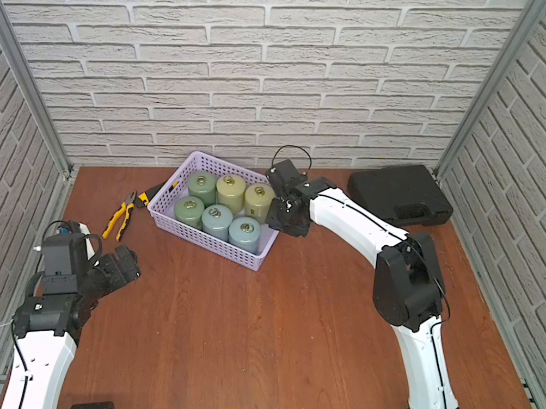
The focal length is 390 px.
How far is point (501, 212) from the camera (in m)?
0.996
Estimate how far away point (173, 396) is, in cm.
82.1
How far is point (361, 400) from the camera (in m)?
0.819
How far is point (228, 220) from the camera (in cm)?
99.9
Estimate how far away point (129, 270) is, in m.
0.711
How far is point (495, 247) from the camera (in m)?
1.016
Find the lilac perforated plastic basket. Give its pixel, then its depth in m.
(162, 206), 1.080 m
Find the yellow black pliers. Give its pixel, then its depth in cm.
(134, 200), 112.8 cm
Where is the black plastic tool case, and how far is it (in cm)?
(408, 196), 108.9 cm
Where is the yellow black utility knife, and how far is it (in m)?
(146, 197), 1.129 m
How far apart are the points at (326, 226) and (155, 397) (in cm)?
49.9
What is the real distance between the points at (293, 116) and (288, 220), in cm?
40.2
